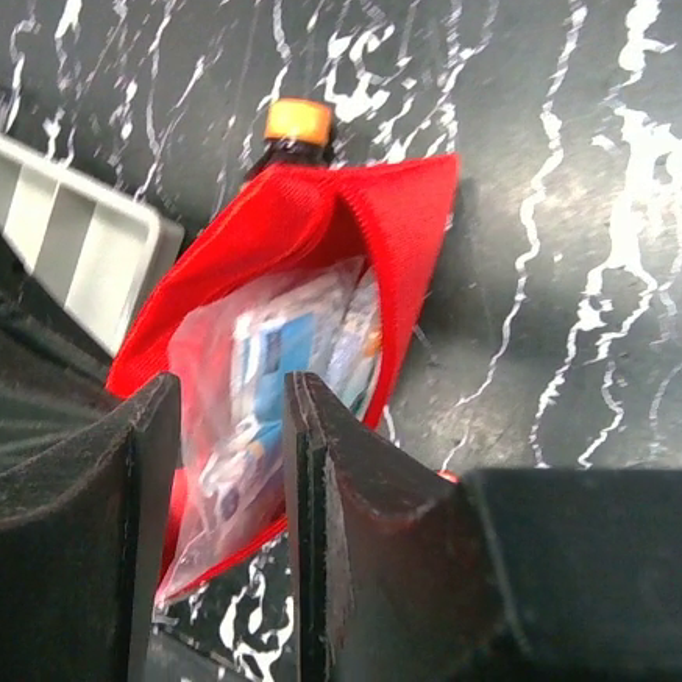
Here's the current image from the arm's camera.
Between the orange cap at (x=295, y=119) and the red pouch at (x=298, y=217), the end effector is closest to the red pouch.
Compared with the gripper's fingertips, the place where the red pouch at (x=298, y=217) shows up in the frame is higher.
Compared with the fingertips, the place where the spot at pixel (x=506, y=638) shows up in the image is lower.
